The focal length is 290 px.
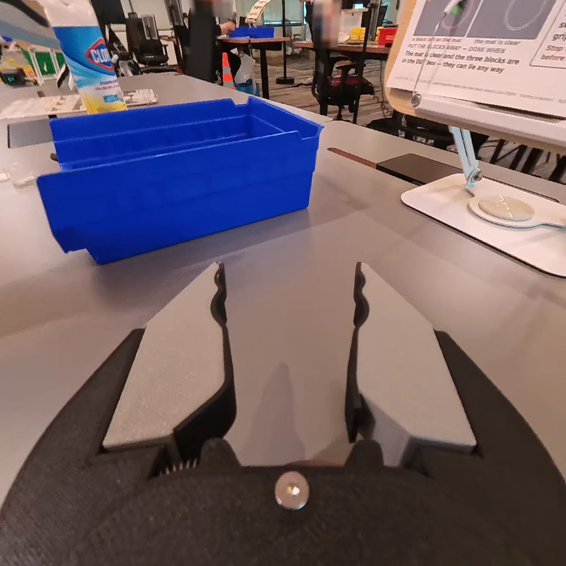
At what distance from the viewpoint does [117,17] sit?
516.0cm

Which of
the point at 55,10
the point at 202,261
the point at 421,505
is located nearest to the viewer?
the point at 421,505

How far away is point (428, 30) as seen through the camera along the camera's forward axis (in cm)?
30.8

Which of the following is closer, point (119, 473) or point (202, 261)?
point (119, 473)

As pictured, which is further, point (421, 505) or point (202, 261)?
point (202, 261)

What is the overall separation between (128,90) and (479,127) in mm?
1295

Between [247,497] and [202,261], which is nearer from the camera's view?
[247,497]

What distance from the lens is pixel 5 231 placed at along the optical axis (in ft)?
1.25

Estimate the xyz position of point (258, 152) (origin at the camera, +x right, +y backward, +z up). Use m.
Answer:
(-0.026, -0.315, 0.138)

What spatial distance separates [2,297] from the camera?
0.940 feet

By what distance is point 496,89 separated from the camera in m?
0.26

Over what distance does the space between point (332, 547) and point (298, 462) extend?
0.14 meters

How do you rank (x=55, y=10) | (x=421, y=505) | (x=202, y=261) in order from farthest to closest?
(x=55, y=10), (x=202, y=261), (x=421, y=505)

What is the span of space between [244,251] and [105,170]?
0.479ft

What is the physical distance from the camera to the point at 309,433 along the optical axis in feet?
0.59

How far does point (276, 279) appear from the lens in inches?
11.60

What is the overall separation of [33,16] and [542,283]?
0.51 meters

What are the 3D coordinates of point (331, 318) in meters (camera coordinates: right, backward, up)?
(0.043, -0.252, -0.032)

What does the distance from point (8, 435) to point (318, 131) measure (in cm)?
37.7

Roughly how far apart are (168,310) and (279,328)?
15.5 centimetres

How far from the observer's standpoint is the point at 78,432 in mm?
62

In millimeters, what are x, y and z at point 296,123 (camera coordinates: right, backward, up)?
(19, -379, 204)

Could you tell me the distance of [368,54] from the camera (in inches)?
92.53
